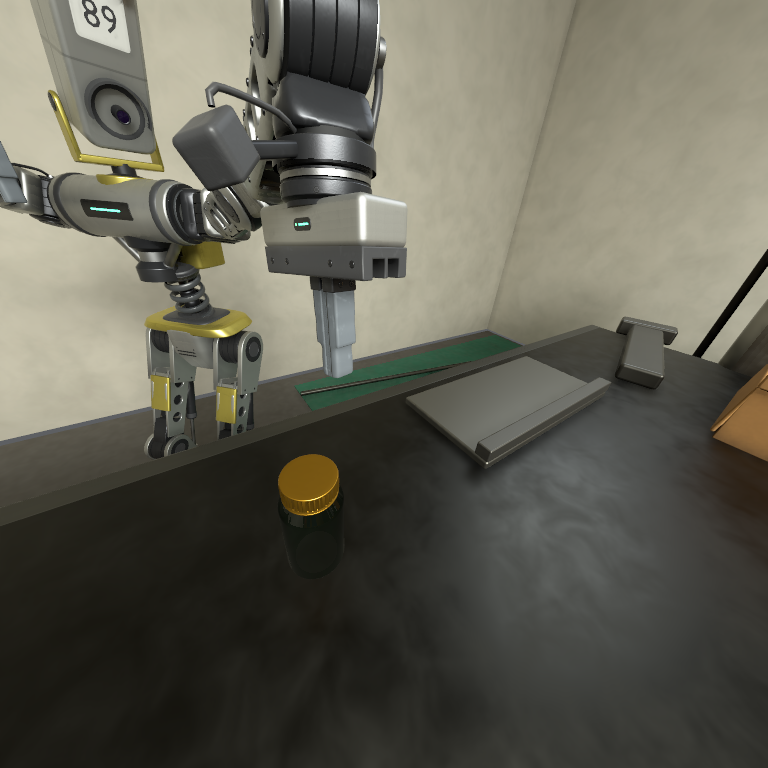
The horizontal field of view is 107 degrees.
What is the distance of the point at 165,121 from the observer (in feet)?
4.444

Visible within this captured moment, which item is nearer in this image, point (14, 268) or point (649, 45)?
point (14, 268)

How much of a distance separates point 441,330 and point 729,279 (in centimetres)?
213.3

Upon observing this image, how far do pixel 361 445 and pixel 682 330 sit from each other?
2.947 m

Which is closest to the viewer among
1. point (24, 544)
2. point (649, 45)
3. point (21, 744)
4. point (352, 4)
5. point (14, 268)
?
point (352, 4)

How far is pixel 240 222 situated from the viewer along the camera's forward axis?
1.328 ft

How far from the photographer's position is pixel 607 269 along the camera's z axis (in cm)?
249.3

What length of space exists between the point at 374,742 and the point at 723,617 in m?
0.414

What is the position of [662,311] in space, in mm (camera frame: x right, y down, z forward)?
(2232, -581, 2270)

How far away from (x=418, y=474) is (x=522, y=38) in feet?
11.064

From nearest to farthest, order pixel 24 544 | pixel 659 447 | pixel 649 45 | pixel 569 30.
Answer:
pixel 24 544 < pixel 659 447 < pixel 649 45 < pixel 569 30

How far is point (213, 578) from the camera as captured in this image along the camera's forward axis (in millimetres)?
327

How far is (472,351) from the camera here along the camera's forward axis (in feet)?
9.849

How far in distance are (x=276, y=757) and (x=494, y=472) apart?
41.1cm

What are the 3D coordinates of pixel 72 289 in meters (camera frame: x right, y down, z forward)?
(-1.586, -0.481, 1.442)

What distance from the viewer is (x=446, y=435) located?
0.556 m

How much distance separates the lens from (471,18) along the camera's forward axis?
1.883 m

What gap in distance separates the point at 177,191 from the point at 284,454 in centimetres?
60.1

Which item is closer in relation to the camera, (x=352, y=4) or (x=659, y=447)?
(x=352, y=4)

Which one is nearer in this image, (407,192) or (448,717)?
(448,717)

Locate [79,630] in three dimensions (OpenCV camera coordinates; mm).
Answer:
(-302, 245, 281)

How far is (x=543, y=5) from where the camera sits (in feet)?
6.928

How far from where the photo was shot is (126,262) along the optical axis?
1.506m
